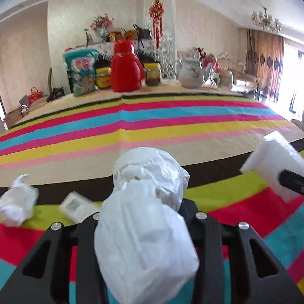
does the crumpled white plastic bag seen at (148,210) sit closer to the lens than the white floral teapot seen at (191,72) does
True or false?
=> True.
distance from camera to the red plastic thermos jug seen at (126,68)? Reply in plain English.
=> 51.6 cm or so.
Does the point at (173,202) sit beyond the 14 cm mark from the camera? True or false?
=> False.
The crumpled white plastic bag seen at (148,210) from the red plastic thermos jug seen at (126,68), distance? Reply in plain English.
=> That's roughly 59.4 cm.
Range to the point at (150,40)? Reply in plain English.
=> It's 197.6 cm away.
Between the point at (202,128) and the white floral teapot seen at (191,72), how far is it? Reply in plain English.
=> I'd say 38.6 cm.
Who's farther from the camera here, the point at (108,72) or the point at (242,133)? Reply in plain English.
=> The point at (108,72) sits farther back.
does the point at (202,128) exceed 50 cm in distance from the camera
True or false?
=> False.
